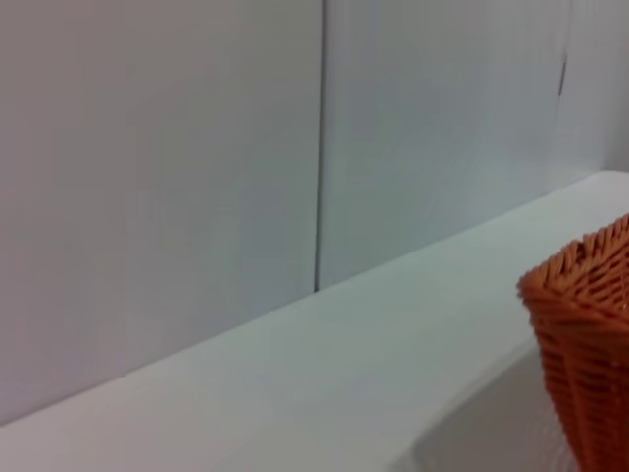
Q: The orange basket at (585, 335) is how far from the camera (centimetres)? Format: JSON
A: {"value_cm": 21.9}
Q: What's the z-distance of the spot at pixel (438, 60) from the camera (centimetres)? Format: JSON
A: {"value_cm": 55.0}
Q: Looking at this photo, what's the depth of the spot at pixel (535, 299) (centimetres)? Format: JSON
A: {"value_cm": 23.5}
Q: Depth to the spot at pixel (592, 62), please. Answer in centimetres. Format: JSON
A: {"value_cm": 78.4}
